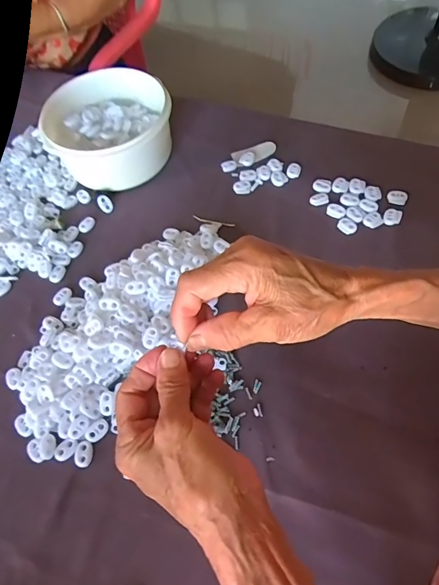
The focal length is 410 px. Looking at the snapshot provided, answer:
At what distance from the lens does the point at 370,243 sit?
1.546 feet

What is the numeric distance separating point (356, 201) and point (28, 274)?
0.399m

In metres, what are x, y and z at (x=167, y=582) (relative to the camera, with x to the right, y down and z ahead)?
(-0.041, 0.232, 0.327)

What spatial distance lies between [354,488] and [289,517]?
61 mm

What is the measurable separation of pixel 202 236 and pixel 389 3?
5.982ft

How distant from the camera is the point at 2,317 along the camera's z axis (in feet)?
1.493

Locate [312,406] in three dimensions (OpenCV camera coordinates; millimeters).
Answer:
(87, 107, 384)

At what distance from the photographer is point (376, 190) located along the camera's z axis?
1.618 feet

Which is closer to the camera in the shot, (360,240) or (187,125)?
(360,240)

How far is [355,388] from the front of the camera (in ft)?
1.272

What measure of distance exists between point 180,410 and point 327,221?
32.2 centimetres

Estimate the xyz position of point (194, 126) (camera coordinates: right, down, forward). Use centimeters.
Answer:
(-3.6, -23.3, 57.6)

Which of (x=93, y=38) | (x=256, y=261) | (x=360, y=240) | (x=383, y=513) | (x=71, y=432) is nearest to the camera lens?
(x=256, y=261)

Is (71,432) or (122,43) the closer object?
(71,432)

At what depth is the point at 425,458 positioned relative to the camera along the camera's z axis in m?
0.352

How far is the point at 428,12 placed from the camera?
1.437m

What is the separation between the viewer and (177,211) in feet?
1.687

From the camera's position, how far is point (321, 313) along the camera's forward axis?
0.783 feet

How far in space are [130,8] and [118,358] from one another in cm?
80.4

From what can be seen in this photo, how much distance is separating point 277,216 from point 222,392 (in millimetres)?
223

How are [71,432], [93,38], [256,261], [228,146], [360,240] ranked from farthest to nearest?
[93,38] → [228,146] → [360,240] → [71,432] → [256,261]

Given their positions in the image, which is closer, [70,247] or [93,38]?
[70,247]

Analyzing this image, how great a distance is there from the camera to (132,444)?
0.248 m
